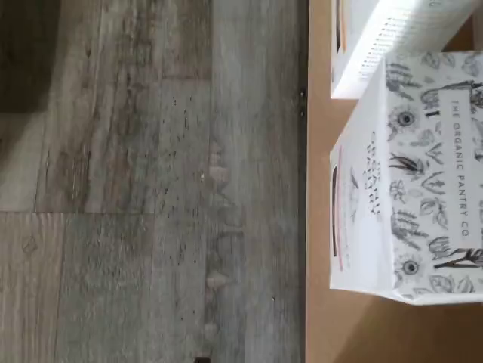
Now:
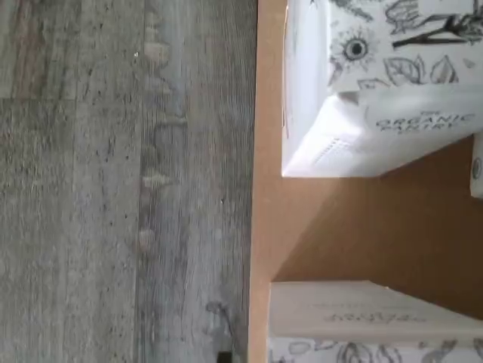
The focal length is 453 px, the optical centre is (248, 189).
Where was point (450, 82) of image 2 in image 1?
[470, 292]
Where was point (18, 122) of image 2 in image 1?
[107, 232]
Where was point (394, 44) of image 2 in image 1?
[435, 266]
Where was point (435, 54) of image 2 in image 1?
[460, 274]
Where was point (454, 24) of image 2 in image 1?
[471, 255]
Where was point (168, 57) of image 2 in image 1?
[228, 178]
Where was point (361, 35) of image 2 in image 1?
[413, 259]
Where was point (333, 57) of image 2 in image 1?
[396, 271]
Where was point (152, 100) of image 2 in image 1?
[215, 214]
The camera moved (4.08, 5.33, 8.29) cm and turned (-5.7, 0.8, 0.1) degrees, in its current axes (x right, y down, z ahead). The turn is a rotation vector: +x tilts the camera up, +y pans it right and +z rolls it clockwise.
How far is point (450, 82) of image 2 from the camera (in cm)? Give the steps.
In image 1: (470, 292)
Lens distortion: small
With the camera's turn undone = (470, 292) rotated by (5.7, -0.8, -0.1) degrees = (459, 245)
Parallax in y = 245 - 82 = 163 px
Pixels from centre = 245 - 189 = 56 px
Depth = (focal length × move down - pixels from centre × move ahead) / parallax = (453 × 5.33 - 56 × 8.29) / 163 = (2414.49 - 464.24) / 163 = 1950.25 / 163 = 12.0 cm
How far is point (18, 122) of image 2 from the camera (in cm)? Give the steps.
In image 1: (107, 232)
Lens distortion: small
With the camera's turn undone = (107, 232) rotated by (5.7, -0.8, -0.1) degrees = (101, 187)
Parallax in x = 101 - 18 = 83 px
Pixels from centre = 101 - 248 = -147 px
Depth = (focal length × move right - pixels from centre × move ahead) / parallax = (453 × 4.08 - (-147) × 8.29) / 83 = (1848.24 - (-1218.63)) / 83 = 3066.87 / 83 = 37.0 cm
